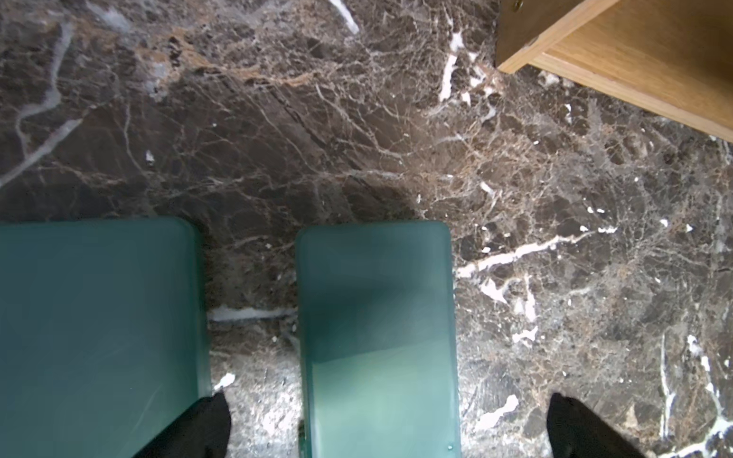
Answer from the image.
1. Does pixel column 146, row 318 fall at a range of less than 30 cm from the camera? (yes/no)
Yes
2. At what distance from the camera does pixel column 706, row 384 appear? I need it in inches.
Around 8.7 in
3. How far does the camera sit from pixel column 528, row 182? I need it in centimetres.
Around 18.5 cm
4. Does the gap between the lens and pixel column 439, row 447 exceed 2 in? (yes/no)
Yes
